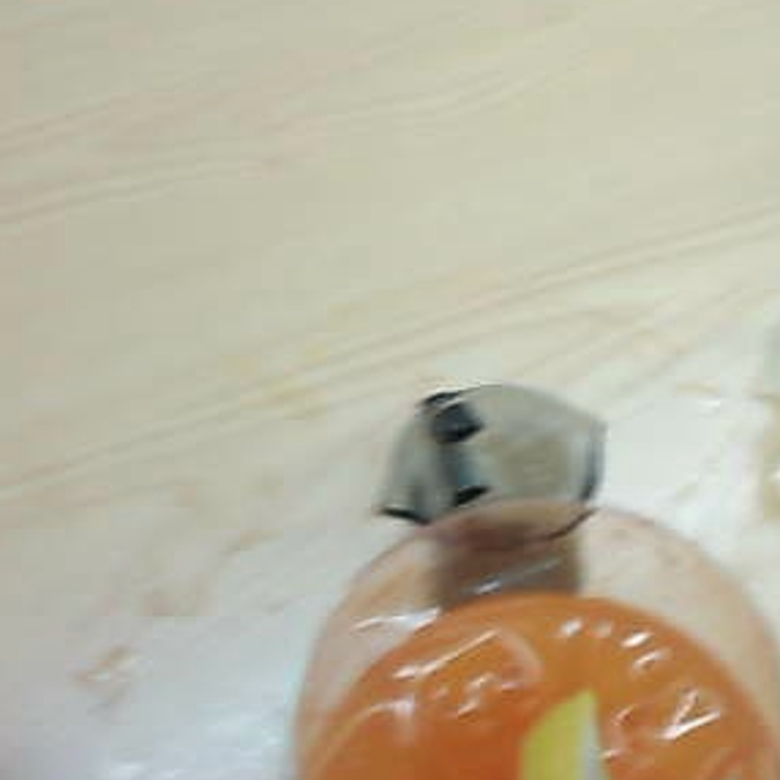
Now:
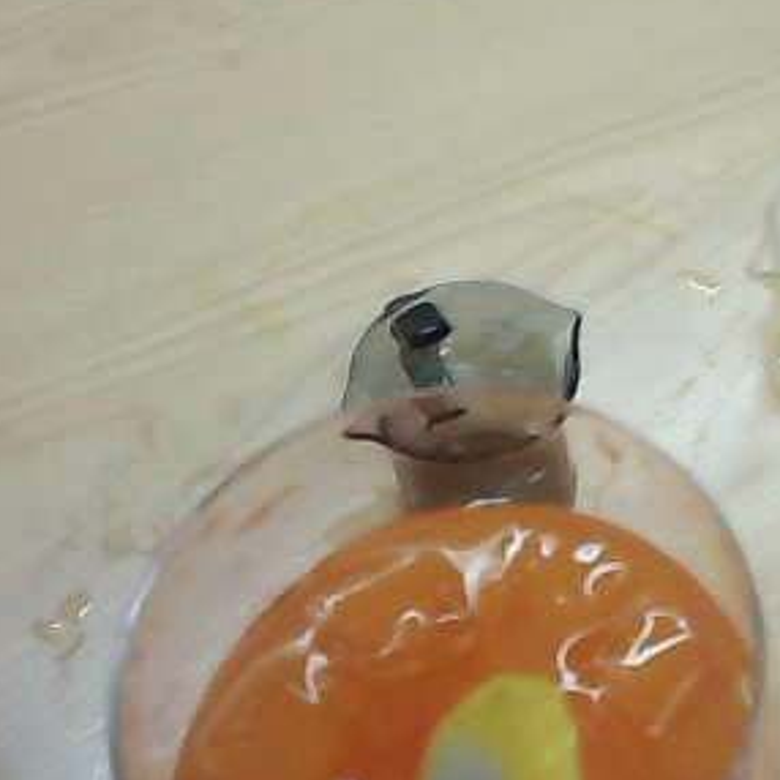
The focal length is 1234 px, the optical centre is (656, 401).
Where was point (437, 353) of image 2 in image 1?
[467, 447]
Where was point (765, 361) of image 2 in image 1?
[761, 472]
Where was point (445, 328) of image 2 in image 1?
[476, 426]
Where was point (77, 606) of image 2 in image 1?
[121, 659]
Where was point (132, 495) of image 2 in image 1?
[175, 559]
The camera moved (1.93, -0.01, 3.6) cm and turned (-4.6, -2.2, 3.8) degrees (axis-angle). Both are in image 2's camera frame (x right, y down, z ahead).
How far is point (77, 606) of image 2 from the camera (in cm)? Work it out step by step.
Same point in image 1: (121, 659)
Lens distortion: small
With the camera's turn undone = (121, 659) rotated by (4.6, 2.2, -3.8) degrees = (198, 586)
Shift in x = 198 − 77 = 121 px
Pixels from centre = 198 − 656 = -458 px
Depth = (focal length × move right − pixels from centre × move ahead) / shift = (1234 × 1.93 − (-458) × 3.6) / 121 = (2381.62 − (-1648.8)) / 121 = 4030.42 / 121 = 33.3 cm
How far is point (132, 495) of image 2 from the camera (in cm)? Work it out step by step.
Same point in image 1: (175, 559)
Lens distortion: small
With the camera's turn undone = (175, 559) rotated by (4.6, 2.2, -3.8) degrees = (240, 487)
Shift in x = 240 − 132 = 108 px
Pixels from centre = 240 − 656 = -416 px
Depth = (focal length × move right − pixels from centre × move ahead) / shift = (1234 × 1.93 − (-416) × 3.6) / 108 = (2381.62 − (-1497.6)) / 108 = 3879.22 / 108 = 35.9 cm
